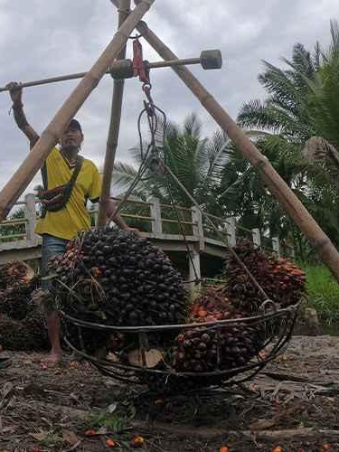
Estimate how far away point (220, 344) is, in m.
2.152
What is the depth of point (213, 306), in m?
2.326
